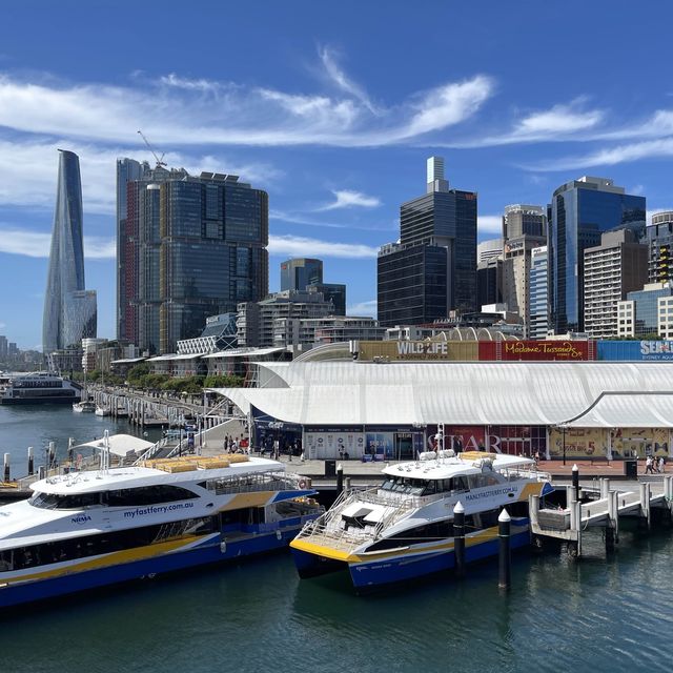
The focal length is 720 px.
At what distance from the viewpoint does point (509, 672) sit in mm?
27766

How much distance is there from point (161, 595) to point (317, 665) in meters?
10.5

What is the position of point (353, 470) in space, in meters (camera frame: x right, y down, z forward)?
(1.29, 9.98, 53.38)

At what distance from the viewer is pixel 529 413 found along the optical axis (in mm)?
59312

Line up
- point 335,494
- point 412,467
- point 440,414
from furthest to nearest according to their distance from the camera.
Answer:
point 440,414 > point 335,494 > point 412,467

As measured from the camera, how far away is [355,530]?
36.6 m

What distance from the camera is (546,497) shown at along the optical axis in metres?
50.4

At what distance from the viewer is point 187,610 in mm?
33688

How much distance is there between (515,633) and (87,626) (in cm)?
1877

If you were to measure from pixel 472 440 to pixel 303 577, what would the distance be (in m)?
25.1

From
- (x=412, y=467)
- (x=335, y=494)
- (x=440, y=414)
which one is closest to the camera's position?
(x=412, y=467)

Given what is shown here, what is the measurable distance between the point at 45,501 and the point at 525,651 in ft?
78.5

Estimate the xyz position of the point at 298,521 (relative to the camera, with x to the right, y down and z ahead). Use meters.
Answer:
(-2.31, 11.12, 43.22)

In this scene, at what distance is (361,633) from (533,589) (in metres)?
9.95

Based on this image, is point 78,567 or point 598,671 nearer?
point 598,671

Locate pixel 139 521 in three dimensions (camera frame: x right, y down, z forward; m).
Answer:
(-10.07, 9.43, 36.62)

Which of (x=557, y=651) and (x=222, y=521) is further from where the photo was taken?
(x=222, y=521)

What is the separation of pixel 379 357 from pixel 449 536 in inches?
1369

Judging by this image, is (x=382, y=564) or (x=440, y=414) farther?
(x=440, y=414)

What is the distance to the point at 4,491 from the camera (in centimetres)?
4988

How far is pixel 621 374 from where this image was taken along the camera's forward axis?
65.6 metres

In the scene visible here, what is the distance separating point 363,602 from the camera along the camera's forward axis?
3428 cm

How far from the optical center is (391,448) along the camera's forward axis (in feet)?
191
